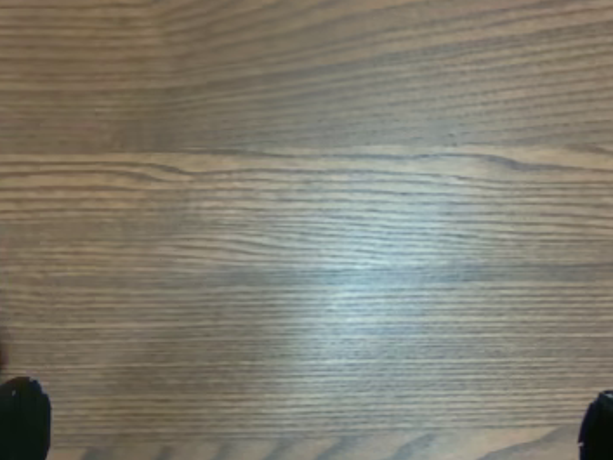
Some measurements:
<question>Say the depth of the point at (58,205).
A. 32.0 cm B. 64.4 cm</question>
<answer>A</answer>
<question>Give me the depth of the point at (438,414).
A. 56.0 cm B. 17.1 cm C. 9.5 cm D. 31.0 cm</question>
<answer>D</answer>
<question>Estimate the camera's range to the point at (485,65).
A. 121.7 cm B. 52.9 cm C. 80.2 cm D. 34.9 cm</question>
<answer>D</answer>
